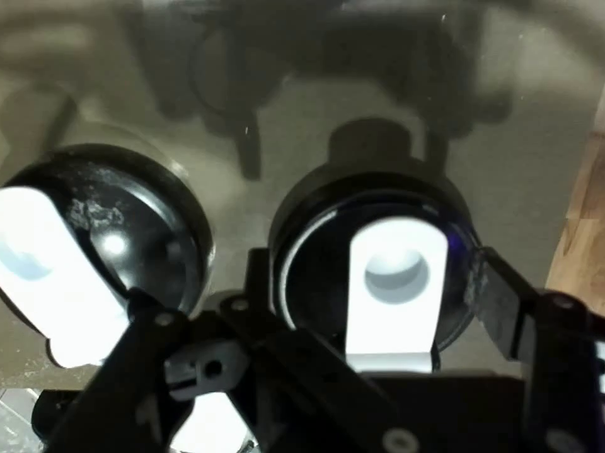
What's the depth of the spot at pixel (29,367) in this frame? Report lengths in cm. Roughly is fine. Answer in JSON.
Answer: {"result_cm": 24}
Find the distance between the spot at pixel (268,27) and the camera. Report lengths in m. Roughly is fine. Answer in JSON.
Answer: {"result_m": 0.18}
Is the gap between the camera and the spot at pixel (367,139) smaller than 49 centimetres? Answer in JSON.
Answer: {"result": true}
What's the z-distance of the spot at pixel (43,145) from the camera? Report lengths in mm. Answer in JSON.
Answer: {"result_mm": 197}
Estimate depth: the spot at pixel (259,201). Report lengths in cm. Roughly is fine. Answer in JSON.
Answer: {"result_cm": 21}
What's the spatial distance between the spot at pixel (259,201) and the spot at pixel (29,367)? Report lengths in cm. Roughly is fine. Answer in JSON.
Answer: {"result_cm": 16}
